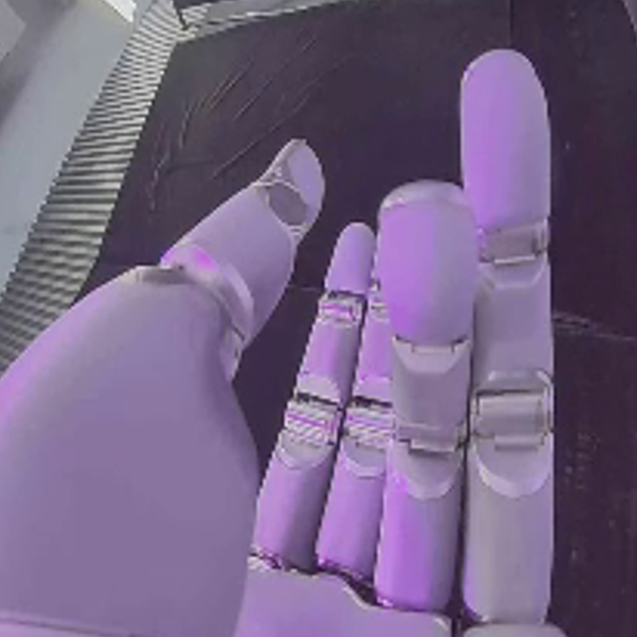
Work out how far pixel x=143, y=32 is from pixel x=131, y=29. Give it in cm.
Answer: Around 19 centimeters, point to point.
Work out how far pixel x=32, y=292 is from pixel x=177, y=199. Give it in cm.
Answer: Around 63 centimeters, point to point.
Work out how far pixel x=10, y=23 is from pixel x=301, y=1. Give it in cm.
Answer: Around 147 centimeters, point to point.
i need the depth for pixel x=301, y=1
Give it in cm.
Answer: Looks like 114 centimeters.
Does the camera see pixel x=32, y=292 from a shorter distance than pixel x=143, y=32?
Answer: Yes.
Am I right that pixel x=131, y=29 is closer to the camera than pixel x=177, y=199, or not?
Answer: No.
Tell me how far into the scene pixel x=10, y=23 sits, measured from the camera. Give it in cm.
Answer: 145 centimeters, roughly.
